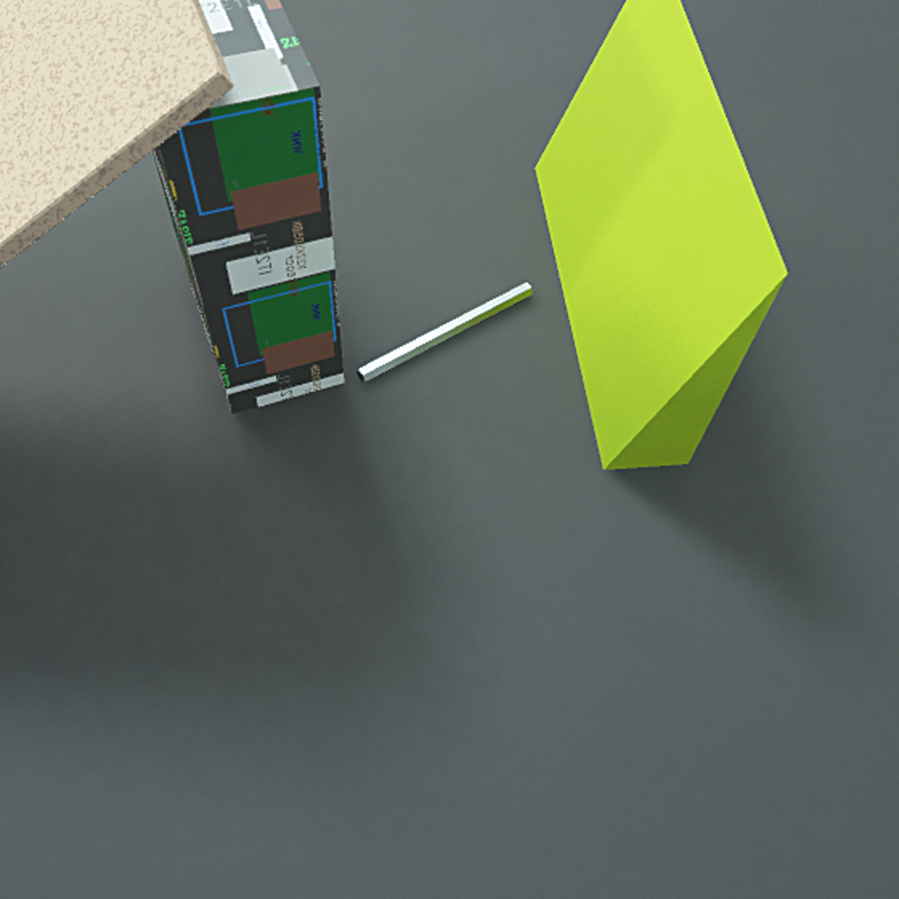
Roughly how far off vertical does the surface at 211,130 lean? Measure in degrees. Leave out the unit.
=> 0
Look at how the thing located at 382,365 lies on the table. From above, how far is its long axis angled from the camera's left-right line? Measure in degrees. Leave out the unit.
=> 35
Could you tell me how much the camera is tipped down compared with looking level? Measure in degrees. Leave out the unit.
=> 58
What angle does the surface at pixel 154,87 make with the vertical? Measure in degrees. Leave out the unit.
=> 60
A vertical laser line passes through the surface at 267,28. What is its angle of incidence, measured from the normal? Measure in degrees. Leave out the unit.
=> 0
